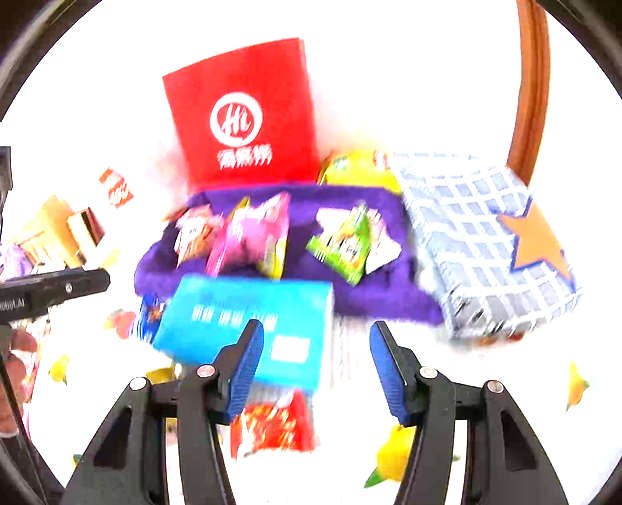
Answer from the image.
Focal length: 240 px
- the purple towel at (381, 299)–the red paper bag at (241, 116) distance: 0.315 meters.
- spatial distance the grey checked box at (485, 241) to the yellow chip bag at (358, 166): 0.238 meters.
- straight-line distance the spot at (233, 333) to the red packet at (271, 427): 0.083 meters.
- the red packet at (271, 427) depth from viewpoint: 0.155 meters.
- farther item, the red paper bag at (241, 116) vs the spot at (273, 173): The spot at (273, 173).
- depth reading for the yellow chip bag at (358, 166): 0.380 meters.
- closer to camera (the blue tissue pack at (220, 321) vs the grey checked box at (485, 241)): The blue tissue pack.
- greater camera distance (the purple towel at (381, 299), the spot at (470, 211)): The spot at (470, 211).
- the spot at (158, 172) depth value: 0.343 meters.
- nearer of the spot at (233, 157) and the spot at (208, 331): The spot at (208, 331).
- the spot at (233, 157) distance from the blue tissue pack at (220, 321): 0.283 meters.
